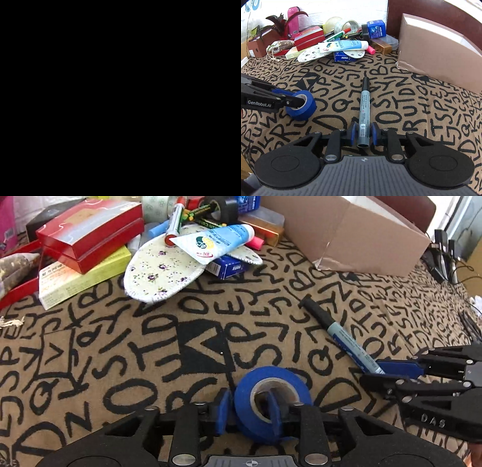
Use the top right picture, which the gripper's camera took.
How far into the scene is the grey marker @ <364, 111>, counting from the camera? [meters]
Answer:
Estimated at 0.170 meters.
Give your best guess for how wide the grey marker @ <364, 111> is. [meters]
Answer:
About 0.016 meters across.
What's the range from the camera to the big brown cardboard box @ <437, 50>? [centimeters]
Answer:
The camera is 19.5 centimeters from the big brown cardboard box @ <437, 50>.
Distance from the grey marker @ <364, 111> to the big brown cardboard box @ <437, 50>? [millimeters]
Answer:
Around 205 millimeters.
